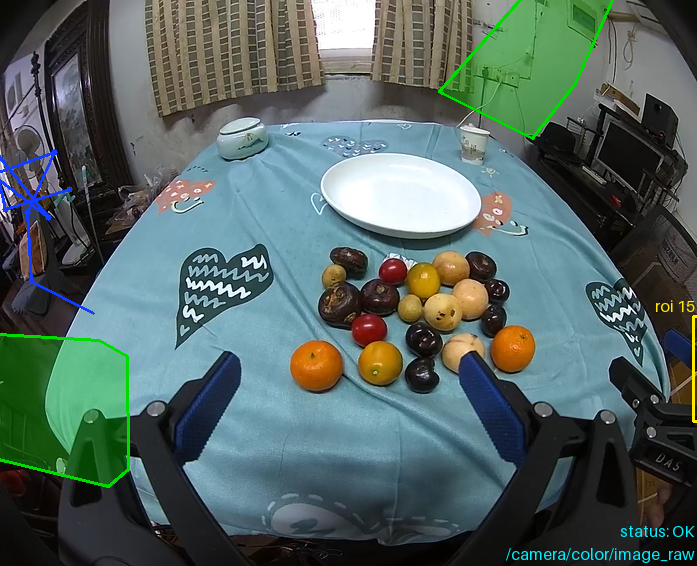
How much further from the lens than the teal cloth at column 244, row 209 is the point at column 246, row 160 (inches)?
6.7
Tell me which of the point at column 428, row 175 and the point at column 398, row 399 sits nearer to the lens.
point at column 398, row 399
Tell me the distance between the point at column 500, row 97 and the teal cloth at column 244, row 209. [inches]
53.8
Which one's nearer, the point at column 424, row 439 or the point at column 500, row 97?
point at column 424, row 439
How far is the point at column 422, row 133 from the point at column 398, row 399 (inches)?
27.7
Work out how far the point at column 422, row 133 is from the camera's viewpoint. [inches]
26.1
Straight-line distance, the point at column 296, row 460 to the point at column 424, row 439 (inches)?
4.0
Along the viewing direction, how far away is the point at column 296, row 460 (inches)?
6.5
